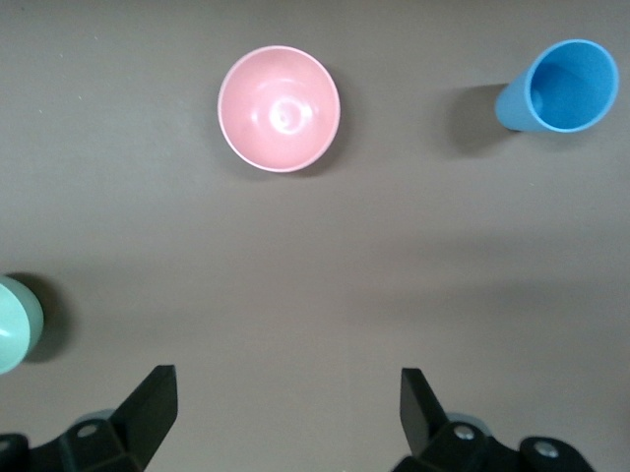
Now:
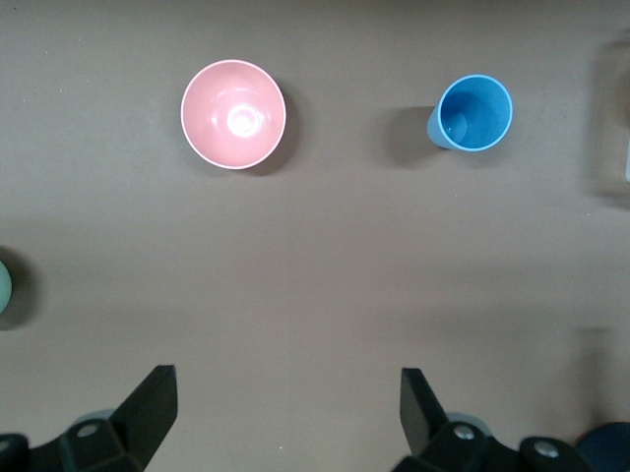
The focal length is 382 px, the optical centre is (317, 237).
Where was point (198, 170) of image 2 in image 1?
[238, 175]
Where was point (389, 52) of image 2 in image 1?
[449, 25]
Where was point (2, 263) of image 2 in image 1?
[30, 290]
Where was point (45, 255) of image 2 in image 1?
[76, 279]
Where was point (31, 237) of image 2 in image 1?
[60, 260]
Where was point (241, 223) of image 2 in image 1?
[290, 231]
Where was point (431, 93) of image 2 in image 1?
[501, 69]
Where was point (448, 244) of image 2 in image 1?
[524, 240]
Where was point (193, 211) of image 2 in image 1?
[235, 221]
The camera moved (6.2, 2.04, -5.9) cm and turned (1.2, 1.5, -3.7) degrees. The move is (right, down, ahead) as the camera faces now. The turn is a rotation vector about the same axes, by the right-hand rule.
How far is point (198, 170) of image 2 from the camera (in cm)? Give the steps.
Same point in image 1: (238, 175)
Lens distortion: small
Corrected for the turn = (238, 175) rotated by (-1.2, -1.5, 3.7) degrees = (232, 178)
Parallax in x = 232 − 198 = 34 px
Pixels from centre = 232 − 317 = -85 px
Depth = (focal length × move right − pixels from centre × move ahead) ÷ parallax = (382 × 6.2 − (-85) × (-5.9)) ÷ 34 = (2368.4 − 501.5) ÷ 34 = 1866.9 ÷ 34 = 54.9 cm
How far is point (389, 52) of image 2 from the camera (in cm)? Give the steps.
Same point in image 1: (449, 25)
Lens distortion: small
Corrected for the turn = (449, 25) rotated by (-1.2, -1.5, 3.7) degrees = (449, 46)
Parallax in x = 449 − 389 = 60 px
Pixels from centre = 449 − 317 = 132 px
Depth = (focal length × move right − pixels from centre × move ahead) ÷ parallax = (382 × 6.2 − 132 × (-5.9)) ÷ 60 = (2368.4 − (-778.8)) ÷ 60 = 3147.2 ÷ 60 = 52.5 cm
